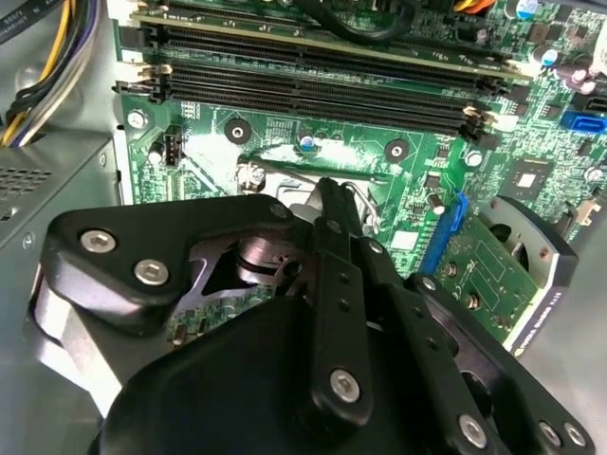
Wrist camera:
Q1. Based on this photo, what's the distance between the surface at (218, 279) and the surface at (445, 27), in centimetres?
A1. It's about 13.2 centimetres.

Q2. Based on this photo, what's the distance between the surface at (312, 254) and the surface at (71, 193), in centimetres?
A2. It's about 10.3 centimetres.

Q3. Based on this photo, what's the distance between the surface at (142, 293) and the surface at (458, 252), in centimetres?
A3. It's about 16.1 centimetres.

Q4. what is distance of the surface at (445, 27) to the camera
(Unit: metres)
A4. Maybe 0.149 metres.

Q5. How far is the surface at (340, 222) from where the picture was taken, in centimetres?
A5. Around 12.7 centimetres.

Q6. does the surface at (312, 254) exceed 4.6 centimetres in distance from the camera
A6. Yes

